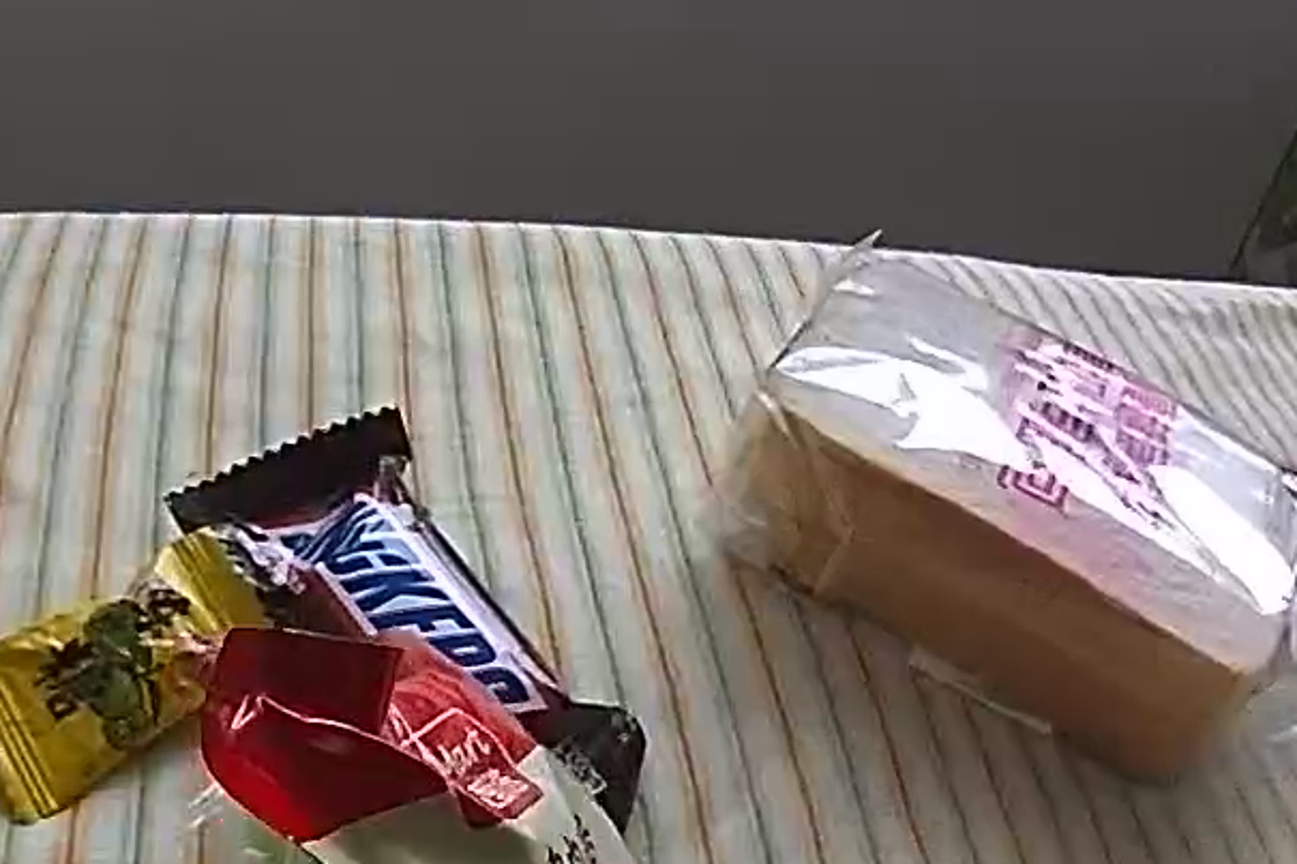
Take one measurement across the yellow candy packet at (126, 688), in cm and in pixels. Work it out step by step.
Physical span ≈ 2.0 cm
Opposite edges: (84, 607), (154, 740)
Apparent span = √((154 - 84)² + (740 - 607)²) = 150 px
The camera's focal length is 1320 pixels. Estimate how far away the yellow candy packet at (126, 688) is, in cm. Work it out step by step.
Distance = focal length × physical span / apparent span = 1320 × 2.0 / 150 = 17.6 cm
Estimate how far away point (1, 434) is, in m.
0.204
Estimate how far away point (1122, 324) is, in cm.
29.2
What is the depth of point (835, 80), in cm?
68.1
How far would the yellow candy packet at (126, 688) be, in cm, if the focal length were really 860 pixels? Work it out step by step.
Distance = focal length × physical span / apparent span = 860 × 2.0 / 150 = 11.5 cm
